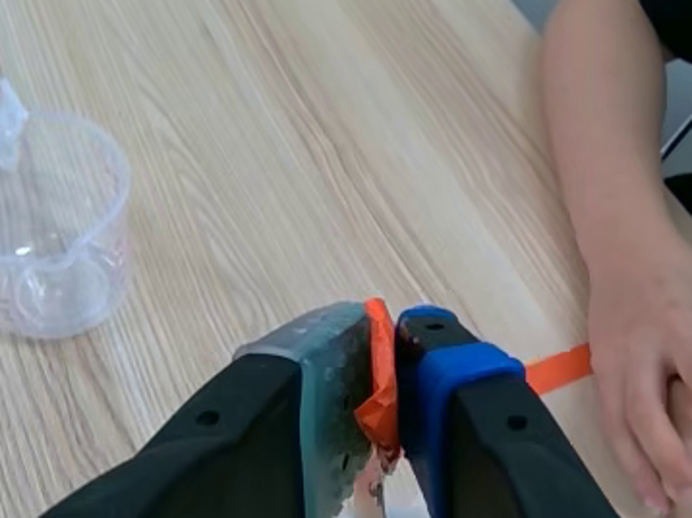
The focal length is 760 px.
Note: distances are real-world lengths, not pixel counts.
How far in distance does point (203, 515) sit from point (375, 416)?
42mm

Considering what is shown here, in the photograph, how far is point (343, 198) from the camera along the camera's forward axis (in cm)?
50.0

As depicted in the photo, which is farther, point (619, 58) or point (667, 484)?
point (619, 58)

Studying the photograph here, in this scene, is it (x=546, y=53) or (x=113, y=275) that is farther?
(x=546, y=53)

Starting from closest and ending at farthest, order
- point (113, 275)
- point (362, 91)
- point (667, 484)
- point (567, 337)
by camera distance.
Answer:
point (667, 484)
point (113, 275)
point (567, 337)
point (362, 91)

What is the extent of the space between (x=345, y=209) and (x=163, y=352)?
14.6 cm

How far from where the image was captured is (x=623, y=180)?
463 mm

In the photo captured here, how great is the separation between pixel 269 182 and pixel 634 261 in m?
0.23

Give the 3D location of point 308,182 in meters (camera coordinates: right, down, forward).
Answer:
(-0.023, -0.049, 0.505)

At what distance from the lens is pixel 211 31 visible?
0.58 m

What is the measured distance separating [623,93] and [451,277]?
0.579 feet

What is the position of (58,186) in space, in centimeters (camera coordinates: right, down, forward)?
(-15.0, -3.7, 42.8)

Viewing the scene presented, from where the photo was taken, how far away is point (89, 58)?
1.821 feet

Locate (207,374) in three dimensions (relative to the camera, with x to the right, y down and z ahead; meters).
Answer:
(-0.073, 0.062, 0.416)

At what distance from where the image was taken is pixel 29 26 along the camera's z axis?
0.57 meters

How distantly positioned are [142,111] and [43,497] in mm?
263

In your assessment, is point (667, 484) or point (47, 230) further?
point (47, 230)

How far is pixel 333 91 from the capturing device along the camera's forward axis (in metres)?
0.56

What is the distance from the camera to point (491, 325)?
0.45 metres

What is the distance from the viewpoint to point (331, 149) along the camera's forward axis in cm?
52.5

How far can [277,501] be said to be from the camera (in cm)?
9.7

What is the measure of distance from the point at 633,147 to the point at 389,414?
41.2 cm

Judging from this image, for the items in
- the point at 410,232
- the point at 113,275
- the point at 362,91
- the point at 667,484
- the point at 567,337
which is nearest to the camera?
the point at 667,484
